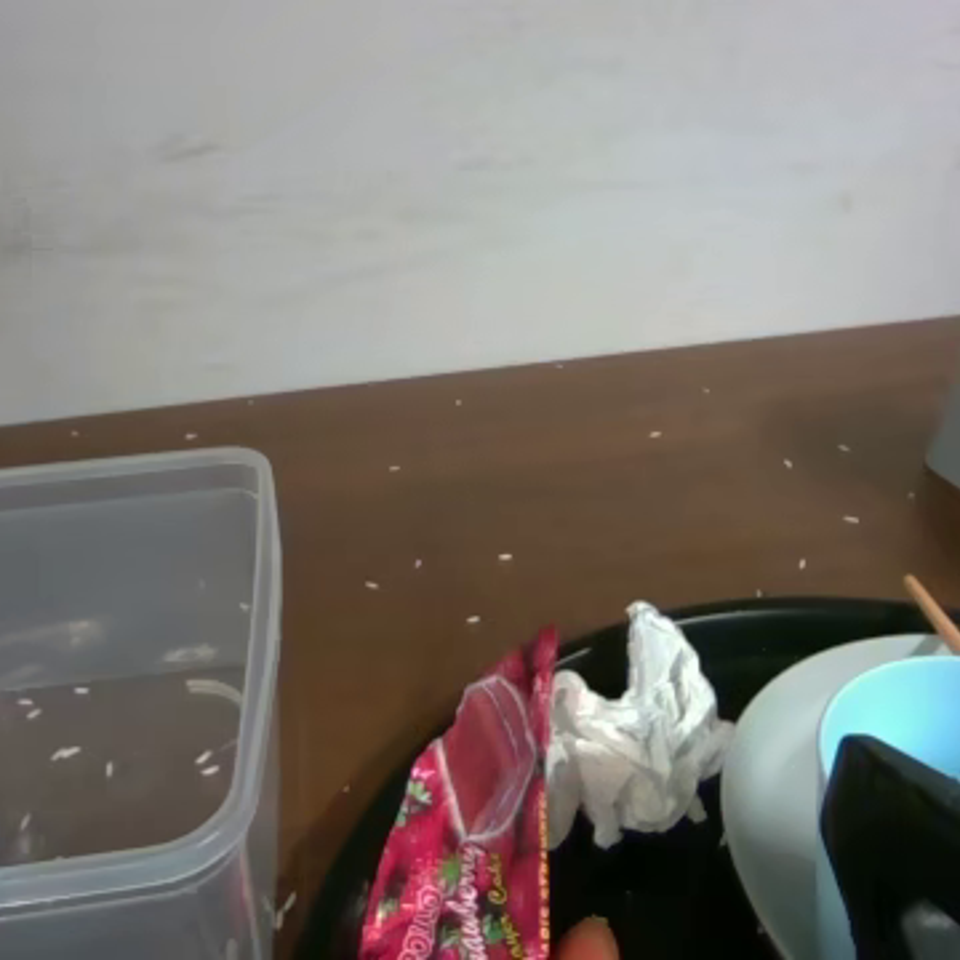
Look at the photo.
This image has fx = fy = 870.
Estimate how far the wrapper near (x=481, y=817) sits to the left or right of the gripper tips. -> right 22 mm
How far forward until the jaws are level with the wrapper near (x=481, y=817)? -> around 127 mm
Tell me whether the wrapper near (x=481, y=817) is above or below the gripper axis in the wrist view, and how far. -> down 142 mm
